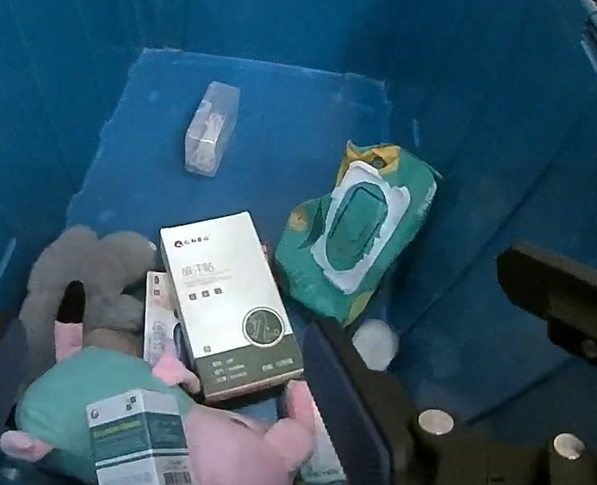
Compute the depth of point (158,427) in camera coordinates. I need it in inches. approx. 9.1 in
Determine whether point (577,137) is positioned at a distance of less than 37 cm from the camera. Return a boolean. true
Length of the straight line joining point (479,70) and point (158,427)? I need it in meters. approx. 0.313 m
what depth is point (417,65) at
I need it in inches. approx. 19.0 in
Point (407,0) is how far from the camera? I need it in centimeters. approx. 49.6 cm
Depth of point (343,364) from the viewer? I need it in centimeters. approx. 10.2 cm
